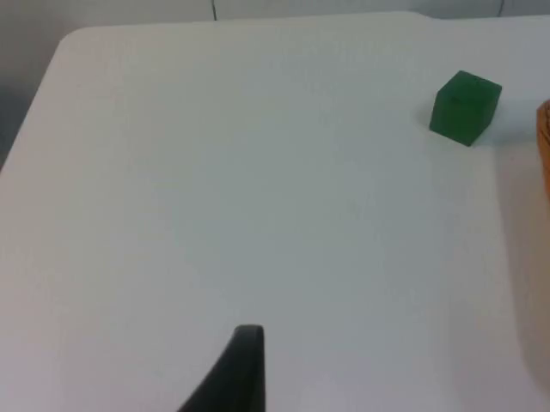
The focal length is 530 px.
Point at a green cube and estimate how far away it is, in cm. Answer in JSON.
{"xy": [465, 106], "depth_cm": 53.3}
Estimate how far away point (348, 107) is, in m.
0.616
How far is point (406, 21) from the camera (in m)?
0.729
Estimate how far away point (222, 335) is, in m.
0.435
